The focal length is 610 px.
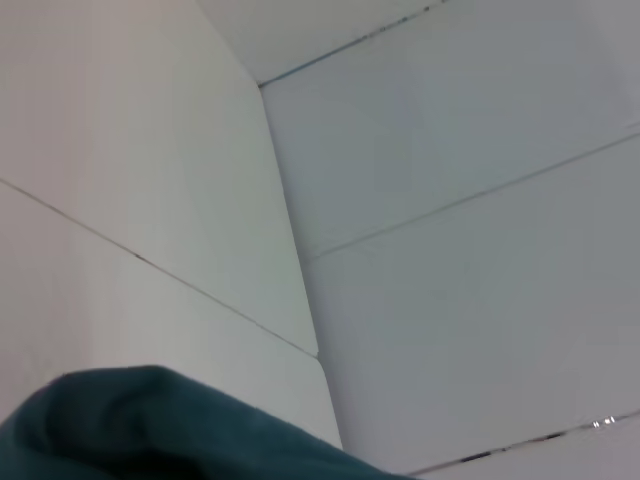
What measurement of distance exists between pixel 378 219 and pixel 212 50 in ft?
1.284

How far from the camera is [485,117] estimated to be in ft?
3.375

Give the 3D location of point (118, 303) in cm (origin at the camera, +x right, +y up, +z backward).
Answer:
(-15.9, -4.8, -49.8)

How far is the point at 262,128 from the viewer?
1.127 meters

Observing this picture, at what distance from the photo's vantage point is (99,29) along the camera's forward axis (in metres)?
0.648

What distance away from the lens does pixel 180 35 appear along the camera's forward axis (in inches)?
34.69

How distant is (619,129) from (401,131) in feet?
1.121

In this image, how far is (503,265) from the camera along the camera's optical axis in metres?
0.944

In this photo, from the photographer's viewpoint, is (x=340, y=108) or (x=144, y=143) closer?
(x=144, y=143)

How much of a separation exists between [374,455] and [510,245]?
0.384 m

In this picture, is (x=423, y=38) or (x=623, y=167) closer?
(x=623, y=167)

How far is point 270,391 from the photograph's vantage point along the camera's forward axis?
28.80 inches

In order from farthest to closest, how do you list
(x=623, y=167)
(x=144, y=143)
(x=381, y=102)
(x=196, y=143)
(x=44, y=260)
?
(x=381, y=102) > (x=623, y=167) > (x=196, y=143) > (x=144, y=143) > (x=44, y=260)

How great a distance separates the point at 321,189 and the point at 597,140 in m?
0.455

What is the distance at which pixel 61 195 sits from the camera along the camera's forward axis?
0.480 metres

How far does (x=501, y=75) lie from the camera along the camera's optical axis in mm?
1041

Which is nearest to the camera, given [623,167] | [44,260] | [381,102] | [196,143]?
[44,260]

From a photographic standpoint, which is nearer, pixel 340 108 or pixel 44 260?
pixel 44 260

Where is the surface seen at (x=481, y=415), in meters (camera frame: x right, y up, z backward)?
(0.243, -0.249, -0.890)

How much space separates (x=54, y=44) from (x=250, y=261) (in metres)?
0.372

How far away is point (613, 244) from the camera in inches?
35.34

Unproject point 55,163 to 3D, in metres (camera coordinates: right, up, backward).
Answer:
(-0.205, 0.064, -0.488)

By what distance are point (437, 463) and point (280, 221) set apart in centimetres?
45.2
